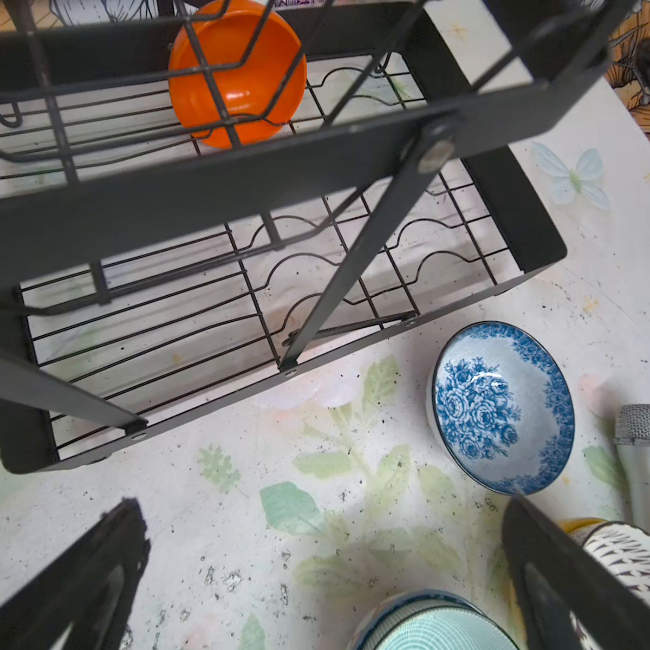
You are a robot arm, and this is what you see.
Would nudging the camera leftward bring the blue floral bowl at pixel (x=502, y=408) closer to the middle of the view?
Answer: no
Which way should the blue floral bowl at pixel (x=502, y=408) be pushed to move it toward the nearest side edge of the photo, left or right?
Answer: right
